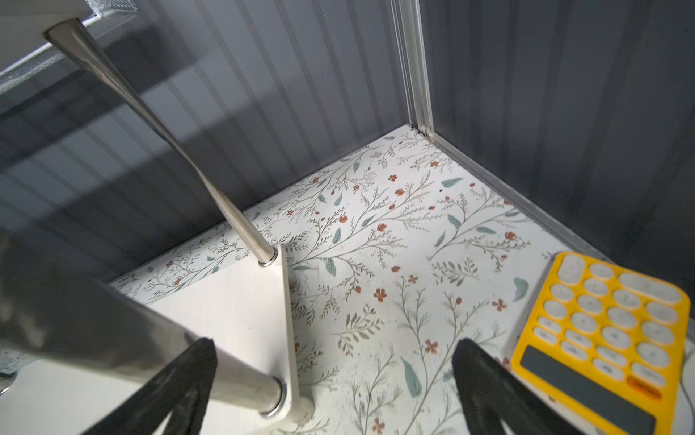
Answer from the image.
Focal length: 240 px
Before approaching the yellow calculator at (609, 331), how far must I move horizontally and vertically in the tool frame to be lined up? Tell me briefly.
You'd move 0.23 meters right and 0.09 meters down.
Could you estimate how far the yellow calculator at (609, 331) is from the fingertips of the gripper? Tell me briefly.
About 0.26 meters from the yellow calculator at (609, 331).
